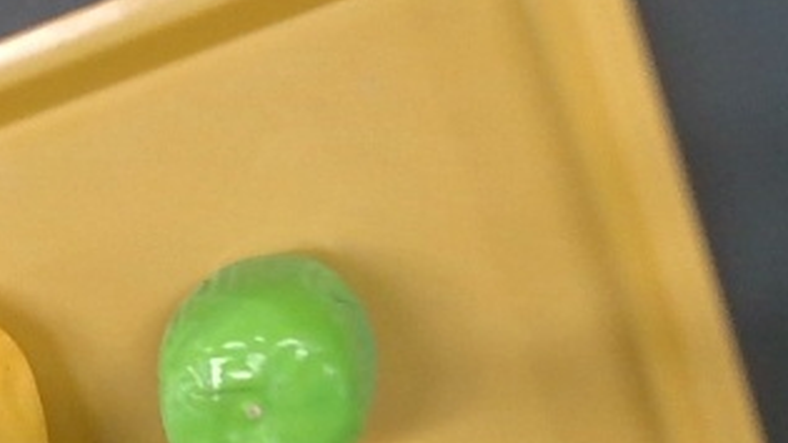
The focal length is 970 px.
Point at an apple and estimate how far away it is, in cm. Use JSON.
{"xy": [271, 371], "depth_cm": 26.7}
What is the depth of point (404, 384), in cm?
33.9
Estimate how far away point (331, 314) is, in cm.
28.1
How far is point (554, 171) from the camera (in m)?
0.323
